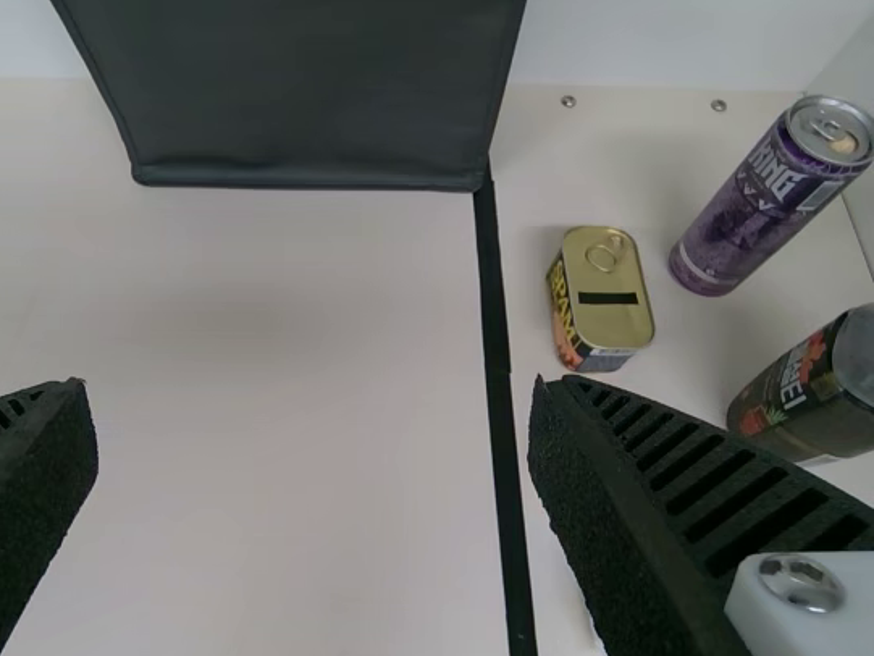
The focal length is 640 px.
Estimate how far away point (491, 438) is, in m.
0.45
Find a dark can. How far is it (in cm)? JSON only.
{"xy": [806, 411], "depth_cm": 37.2}
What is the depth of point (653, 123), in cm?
57.9
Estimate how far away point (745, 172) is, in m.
0.41
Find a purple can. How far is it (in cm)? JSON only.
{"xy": [818, 144], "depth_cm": 37.3}
